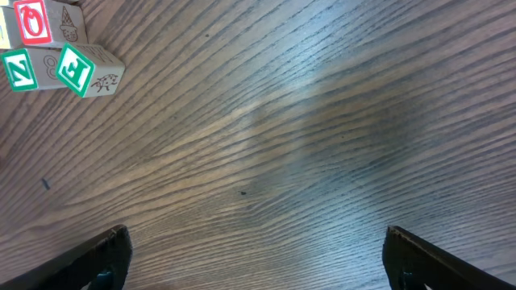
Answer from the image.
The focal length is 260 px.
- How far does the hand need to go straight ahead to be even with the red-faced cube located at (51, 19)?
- ~13.3 centimeters
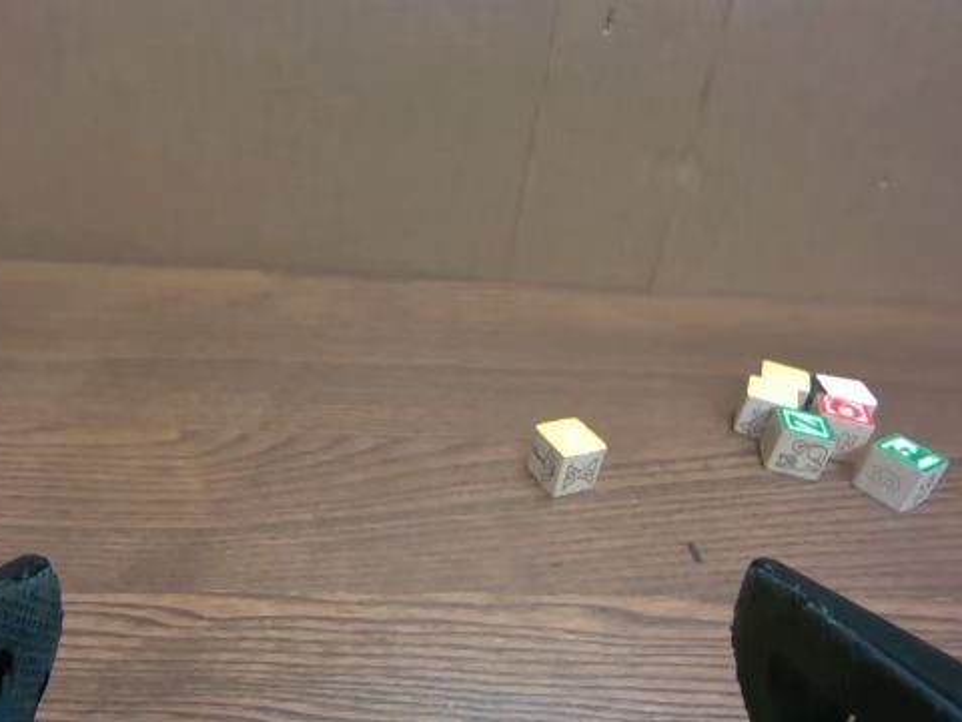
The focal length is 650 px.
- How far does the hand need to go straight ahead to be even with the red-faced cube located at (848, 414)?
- ~28.7 centimeters
